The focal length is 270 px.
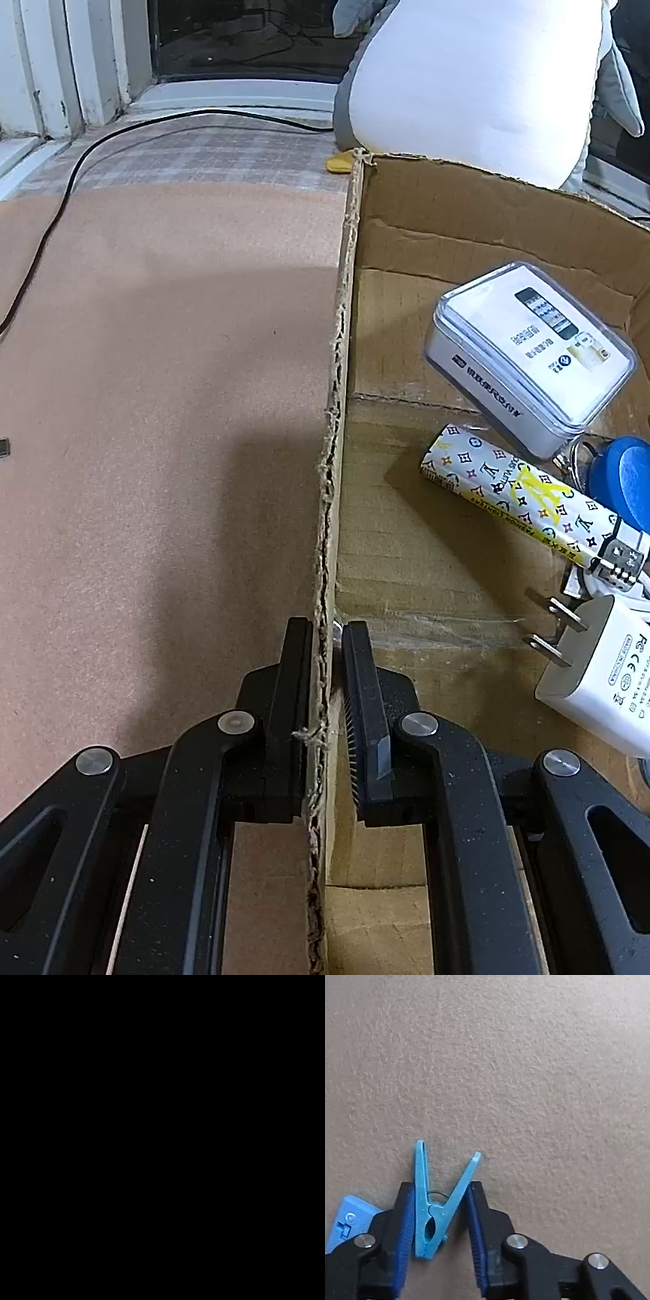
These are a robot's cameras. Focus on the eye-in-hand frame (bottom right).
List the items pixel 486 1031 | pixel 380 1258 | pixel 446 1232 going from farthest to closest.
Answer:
pixel 486 1031, pixel 446 1232, pixel 380 1258

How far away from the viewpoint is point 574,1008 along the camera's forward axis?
0.151m

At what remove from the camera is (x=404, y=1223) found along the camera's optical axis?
90 millimetres

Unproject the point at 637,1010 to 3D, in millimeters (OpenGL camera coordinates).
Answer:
(113, 87, -157)

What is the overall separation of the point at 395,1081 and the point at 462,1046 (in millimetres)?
42

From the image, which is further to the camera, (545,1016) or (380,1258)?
(545,1016)

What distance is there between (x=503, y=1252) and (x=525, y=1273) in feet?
0.041

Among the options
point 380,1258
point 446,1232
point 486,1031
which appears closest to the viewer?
point 380,1258

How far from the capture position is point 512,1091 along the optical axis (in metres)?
0.139

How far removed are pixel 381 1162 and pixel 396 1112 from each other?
27 millimetres

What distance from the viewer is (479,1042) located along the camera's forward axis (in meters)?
0.142

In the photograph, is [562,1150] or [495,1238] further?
[562,1150]

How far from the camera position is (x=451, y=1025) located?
0.142 meters

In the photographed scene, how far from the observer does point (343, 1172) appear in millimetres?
126

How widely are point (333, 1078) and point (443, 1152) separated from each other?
0.076m

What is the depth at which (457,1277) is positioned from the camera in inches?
4.91

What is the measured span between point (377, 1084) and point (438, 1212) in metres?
0.075

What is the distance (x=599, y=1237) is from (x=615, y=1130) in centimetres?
5.9

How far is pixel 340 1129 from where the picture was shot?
0.421ft

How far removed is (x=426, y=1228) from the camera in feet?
0.392

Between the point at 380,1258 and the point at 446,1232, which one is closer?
the point at 380,1258

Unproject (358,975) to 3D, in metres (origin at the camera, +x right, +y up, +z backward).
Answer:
(-0.084, 0.111, -0.142)

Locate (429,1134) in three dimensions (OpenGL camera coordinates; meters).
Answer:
(-0.029, 0.002, -0.133)
